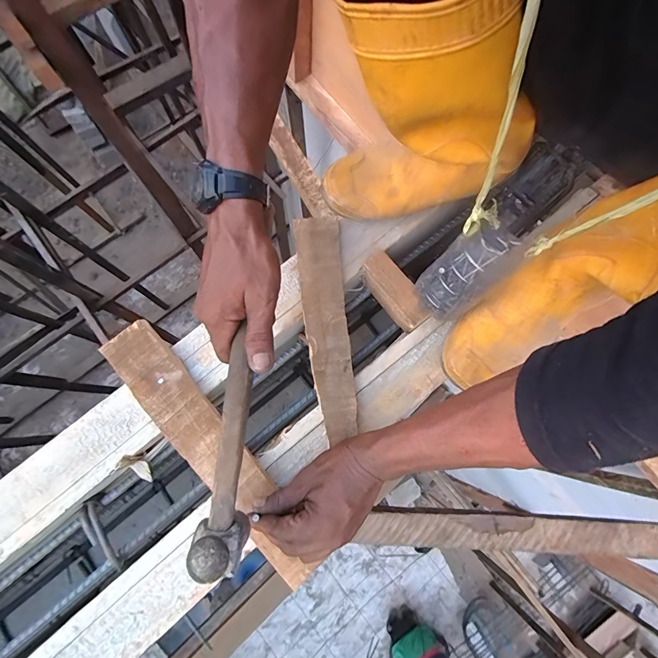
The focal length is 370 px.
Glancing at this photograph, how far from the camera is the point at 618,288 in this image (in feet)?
1.01

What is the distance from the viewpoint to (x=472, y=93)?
0.918 ft

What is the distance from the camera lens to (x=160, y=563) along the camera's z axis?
0.39 meters

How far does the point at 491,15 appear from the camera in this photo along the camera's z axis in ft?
0.73

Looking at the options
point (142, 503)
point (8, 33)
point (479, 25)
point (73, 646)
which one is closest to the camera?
point (479, 25)

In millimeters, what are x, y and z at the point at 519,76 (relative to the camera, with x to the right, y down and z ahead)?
(114, -151, 219)

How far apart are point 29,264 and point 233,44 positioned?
1707 mm

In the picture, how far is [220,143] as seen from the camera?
291mm

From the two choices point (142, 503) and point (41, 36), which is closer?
point (142, 503)

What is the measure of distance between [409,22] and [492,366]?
32.0 cm

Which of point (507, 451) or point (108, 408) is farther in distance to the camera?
point (108, 408)

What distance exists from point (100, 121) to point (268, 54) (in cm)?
135.8

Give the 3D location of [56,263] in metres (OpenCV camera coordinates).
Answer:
(-1.505, -0.359, 2.022)

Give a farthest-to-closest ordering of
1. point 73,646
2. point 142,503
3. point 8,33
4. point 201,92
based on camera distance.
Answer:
point 8,33
point 142,503
point 73,646
point 201,92

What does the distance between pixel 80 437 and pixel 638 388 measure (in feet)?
1.65

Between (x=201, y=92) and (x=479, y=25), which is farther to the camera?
(x=201, y=92)

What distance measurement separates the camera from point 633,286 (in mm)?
301

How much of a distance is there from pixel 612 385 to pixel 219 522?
27.1cm

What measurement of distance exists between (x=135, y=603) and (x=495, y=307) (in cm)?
49.8

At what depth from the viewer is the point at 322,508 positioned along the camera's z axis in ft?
1.07

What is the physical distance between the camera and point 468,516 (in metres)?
0.72

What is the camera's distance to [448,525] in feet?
2.37

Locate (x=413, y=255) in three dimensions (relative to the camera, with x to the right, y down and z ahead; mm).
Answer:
(118, -104, 515)
